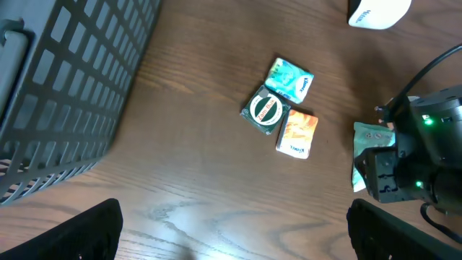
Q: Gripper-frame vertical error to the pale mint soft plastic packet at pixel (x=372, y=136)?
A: down 12.5 cm
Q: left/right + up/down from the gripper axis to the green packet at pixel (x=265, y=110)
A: right 5.5 cm; down 7.4 cm
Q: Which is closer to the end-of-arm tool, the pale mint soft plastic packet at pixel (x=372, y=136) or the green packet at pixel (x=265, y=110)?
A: the green packet
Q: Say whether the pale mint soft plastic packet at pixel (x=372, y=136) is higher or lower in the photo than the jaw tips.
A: higher
